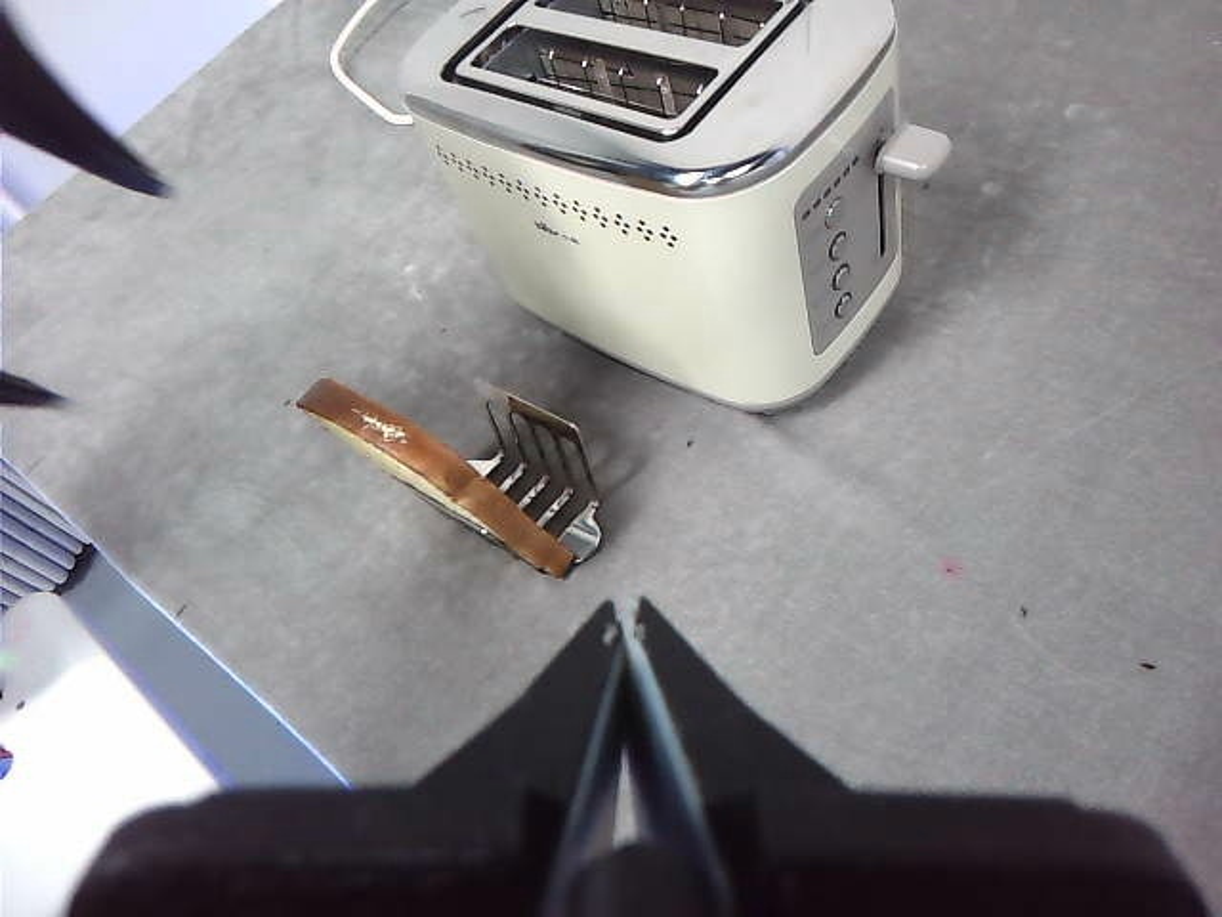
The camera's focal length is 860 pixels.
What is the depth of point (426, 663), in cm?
46.8
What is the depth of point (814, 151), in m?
0.363
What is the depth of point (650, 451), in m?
0.507
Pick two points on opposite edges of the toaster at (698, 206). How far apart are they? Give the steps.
Real span: about 24.5 cm
Endpoints: (461, 206), (904, 206)
Span in the image = 904 - 461 = 443 px
